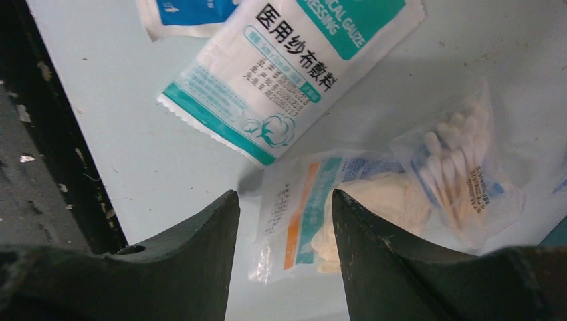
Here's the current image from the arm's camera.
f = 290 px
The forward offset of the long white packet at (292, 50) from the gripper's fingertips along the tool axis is 0.9 in.
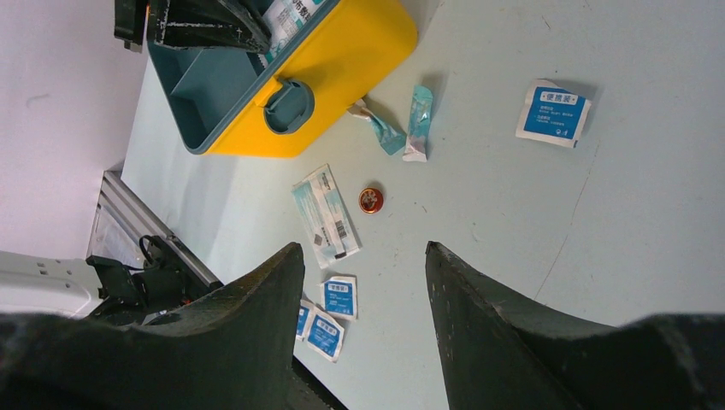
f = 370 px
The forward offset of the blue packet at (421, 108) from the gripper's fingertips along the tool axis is 8.0 in.
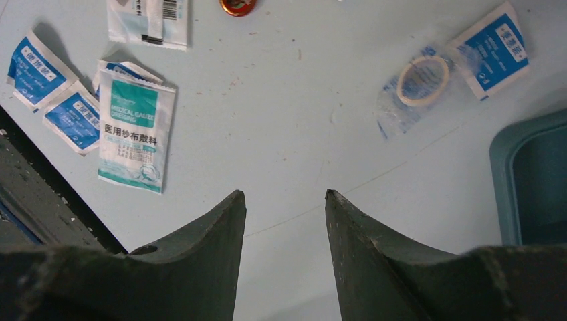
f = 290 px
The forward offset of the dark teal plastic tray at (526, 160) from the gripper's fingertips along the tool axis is 2.6 in.
